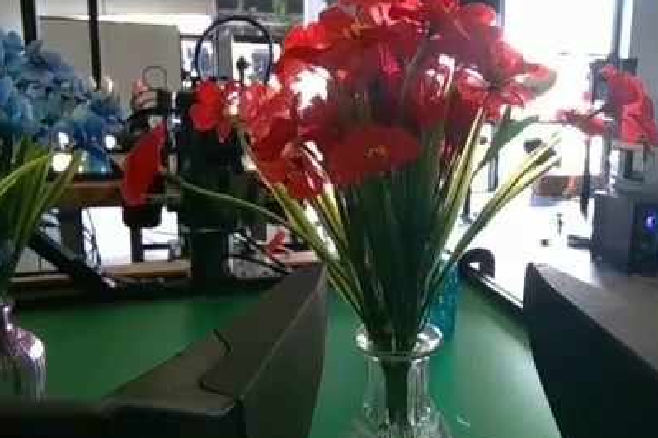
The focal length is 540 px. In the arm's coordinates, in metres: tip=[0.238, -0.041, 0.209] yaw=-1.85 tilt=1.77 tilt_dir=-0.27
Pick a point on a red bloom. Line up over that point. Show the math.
Red bloom: at (378, 147)
Where the gripper would land: below the picture
Offset right in the picture: about -0.016 m
Offset up in the picture: about 0.121 m
Picture right, in the arm's axes = (cos(yaw), sin(yaw)) = (cos(-1.85), sin(-1.85)) = (-0.276, -0.961)
Picture up, in the arm's axes = (-sin(yaw), cos(yaw)) = (0.961, -0.276)
Move = offset right * picture right + offset up * picture up = -0.016 * (-0.276, -0.961) + 0.121 * (0.961, -0.276) = (0.121, -0.018) m
Target = tip + move = (0.238, -0.041) + (0.121, -0.018) = (0.359, -0.059) m
Length of the move = sqrt(0.121^2 + (-0.018)^2) = 0.122 m
Already lined up (within 0.02 m)? 0.122 >= 0.02, so no
